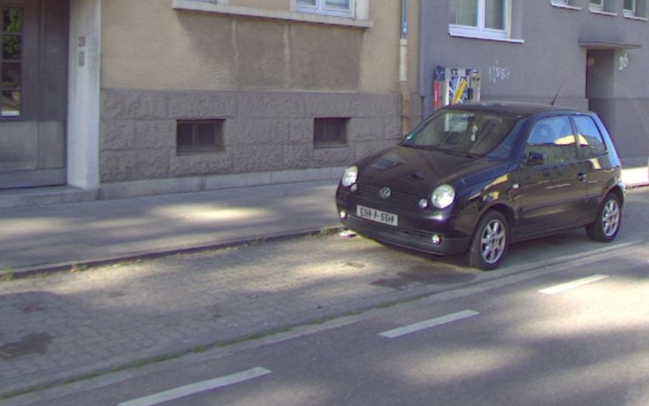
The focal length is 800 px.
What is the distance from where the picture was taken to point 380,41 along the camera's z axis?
12.4 meters

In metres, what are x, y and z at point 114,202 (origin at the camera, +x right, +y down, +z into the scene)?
(-2.36, 0.00, 8.93)

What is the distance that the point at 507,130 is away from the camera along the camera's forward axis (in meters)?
9.25

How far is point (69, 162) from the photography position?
9320 mm

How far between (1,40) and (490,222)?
677 cm

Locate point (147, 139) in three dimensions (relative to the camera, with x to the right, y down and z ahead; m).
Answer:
(-2.15, -0.73, 9.59)

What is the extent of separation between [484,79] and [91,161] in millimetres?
7715

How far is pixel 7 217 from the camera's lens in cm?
786

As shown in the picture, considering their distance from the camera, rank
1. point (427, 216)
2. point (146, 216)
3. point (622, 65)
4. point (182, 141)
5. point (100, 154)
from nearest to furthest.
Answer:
point (427, 216) → point (146, 216) → point (100, 154) → point (182, 141) → point (622, 65)

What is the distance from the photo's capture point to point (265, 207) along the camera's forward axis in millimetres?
9228

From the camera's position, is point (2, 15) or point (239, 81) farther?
point (239, 81)

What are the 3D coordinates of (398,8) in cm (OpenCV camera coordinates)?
(117, -298, 1262)

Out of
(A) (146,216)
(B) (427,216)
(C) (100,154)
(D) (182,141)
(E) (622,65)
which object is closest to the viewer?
(B) (427,216)

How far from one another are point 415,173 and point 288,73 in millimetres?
4098

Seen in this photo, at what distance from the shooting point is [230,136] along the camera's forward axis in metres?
10.5

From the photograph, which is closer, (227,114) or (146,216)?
(146,216)

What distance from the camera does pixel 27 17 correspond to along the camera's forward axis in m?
8.75

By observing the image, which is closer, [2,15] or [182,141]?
[2,15]

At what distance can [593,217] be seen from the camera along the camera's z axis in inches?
353

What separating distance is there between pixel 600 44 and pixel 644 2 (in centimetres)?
179

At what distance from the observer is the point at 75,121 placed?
9182mm

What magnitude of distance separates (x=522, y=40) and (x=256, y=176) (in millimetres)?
6712

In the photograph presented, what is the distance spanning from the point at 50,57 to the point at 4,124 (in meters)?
0.91
